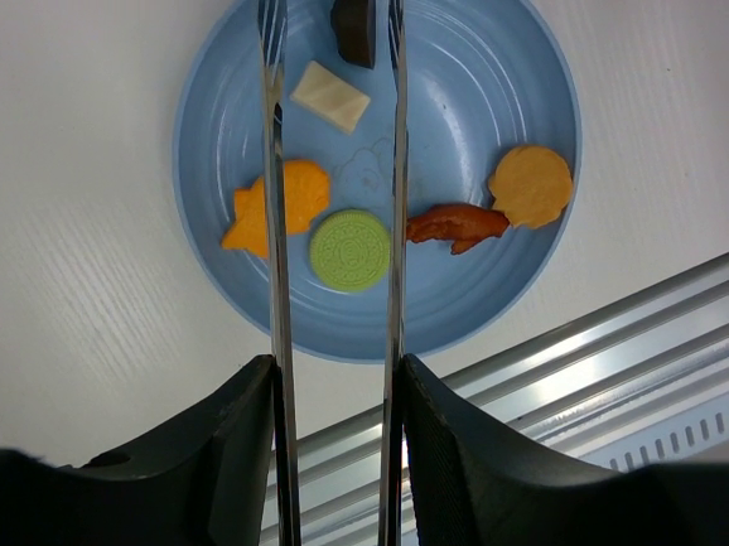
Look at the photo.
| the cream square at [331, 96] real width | 2.0cm |
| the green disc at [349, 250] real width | 4.4cm |
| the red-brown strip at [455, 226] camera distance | 25.6cm |
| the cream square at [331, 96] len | 3.3cm |
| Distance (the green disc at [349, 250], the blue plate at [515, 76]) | 11.9cm |
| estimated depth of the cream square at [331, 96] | 23.4cm |
